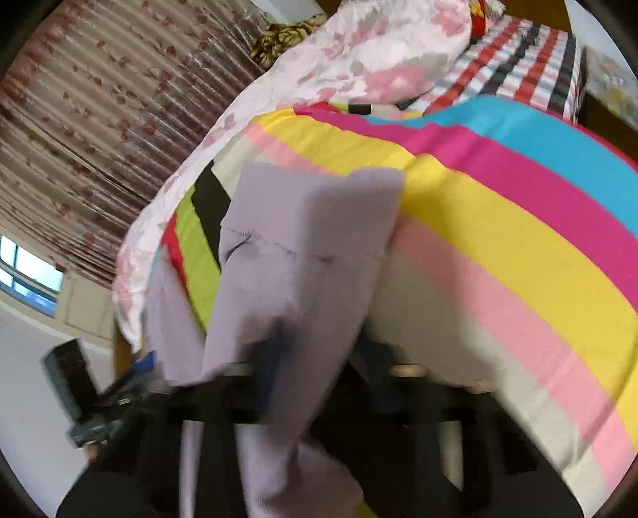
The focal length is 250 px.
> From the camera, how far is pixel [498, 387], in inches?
3.0 in
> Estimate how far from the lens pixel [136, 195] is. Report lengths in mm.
1321 mm
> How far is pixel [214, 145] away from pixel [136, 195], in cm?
129.8 cm
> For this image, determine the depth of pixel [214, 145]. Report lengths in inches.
20.9 in
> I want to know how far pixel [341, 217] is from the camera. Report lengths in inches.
4.3 in
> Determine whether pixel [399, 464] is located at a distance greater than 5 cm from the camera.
yes
